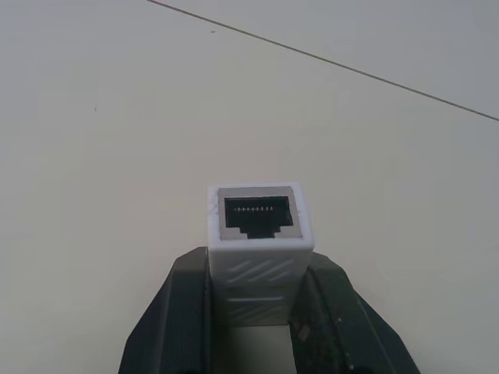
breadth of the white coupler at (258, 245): 2.0 centimetres
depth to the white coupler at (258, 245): 7.2 centimetres
